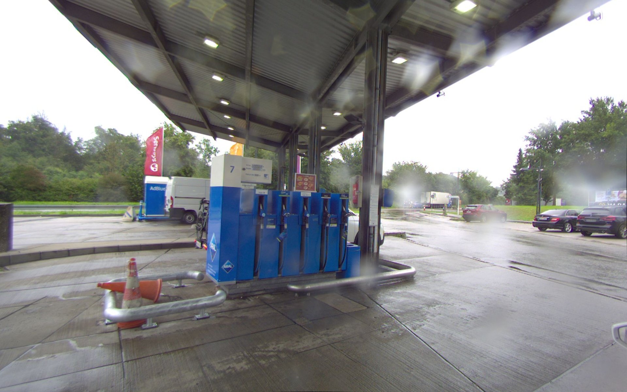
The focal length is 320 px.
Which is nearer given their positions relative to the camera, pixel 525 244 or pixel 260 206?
pixel 260 206

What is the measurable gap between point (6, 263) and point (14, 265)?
0.29m

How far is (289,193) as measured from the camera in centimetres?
553

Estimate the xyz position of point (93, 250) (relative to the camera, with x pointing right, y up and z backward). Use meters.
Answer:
(-5.47, -1.24, -7.92)

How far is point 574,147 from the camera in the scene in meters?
41.8

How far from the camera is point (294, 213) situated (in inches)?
207

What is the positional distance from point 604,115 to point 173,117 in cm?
5160

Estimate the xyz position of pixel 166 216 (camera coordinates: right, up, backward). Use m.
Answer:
(-8.75, -1.00, -18.86)

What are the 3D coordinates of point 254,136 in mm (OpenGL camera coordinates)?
(-4270, 4161, -22477)

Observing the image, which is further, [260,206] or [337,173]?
[337,173]

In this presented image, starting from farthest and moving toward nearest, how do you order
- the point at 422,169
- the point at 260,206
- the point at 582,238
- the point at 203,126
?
1. the point at 422,169
2. the point at 203,126
3. the point at 582,238
4. the point at 260,206

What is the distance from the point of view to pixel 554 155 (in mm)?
46546

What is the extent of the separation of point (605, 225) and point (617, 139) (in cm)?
3682

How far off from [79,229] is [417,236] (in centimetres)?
1325

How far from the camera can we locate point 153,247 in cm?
858

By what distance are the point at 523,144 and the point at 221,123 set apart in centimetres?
5097

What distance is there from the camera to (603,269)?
24.0 ft

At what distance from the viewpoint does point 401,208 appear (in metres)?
69.9

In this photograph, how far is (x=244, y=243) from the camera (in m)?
4.78

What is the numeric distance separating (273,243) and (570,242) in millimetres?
13048

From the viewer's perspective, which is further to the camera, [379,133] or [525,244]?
[525,244]

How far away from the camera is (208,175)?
186 inches

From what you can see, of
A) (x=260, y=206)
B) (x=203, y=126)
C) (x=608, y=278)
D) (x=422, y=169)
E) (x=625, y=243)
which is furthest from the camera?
(x=422, y=169)
